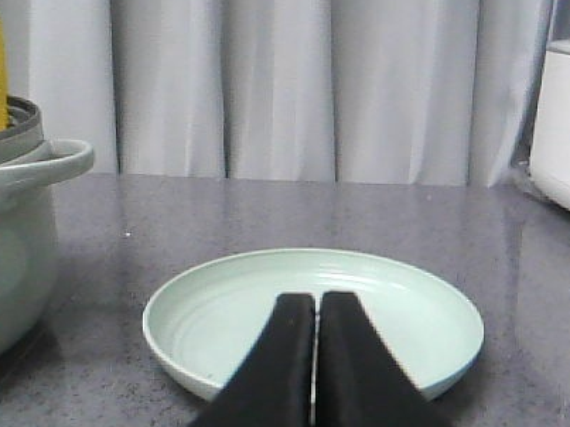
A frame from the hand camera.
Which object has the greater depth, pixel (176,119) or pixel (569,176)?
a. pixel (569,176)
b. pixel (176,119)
b
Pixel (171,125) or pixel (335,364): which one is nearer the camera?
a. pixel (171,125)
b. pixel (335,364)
b
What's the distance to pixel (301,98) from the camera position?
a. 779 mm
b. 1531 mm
a
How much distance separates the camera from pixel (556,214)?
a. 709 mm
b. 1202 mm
a
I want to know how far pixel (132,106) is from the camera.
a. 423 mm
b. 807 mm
b
